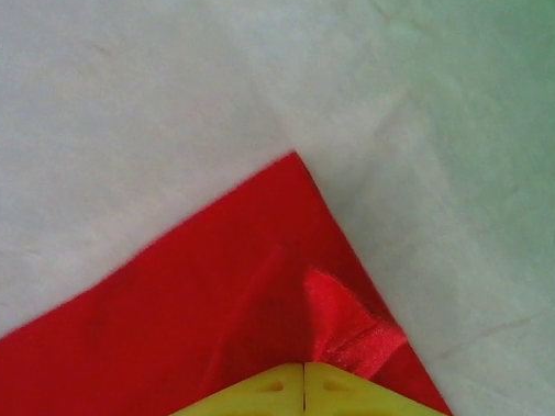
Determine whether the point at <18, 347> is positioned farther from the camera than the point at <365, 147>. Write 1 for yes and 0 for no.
1
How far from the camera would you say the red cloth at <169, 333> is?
~13.5 cm
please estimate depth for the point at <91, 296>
~14.0 cm
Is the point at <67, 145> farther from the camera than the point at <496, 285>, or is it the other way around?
The point at <67, 145>
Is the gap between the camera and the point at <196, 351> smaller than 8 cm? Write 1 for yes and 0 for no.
0
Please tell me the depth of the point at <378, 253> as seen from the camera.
~12.3 cm
